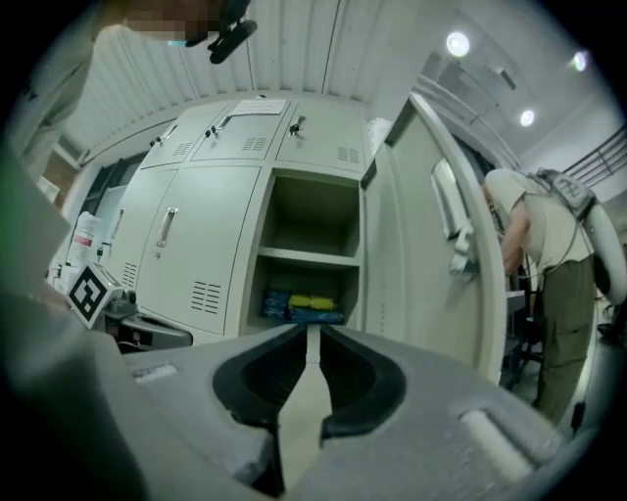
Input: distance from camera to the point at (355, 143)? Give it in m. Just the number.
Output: 0.434
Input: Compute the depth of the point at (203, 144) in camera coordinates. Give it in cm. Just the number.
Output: 37.6
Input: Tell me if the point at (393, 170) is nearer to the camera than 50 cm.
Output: Yes.
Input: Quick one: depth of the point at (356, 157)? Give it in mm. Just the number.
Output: 413
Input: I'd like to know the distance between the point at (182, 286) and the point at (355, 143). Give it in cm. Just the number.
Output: 65.0
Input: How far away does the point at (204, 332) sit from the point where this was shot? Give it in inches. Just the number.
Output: 9.7
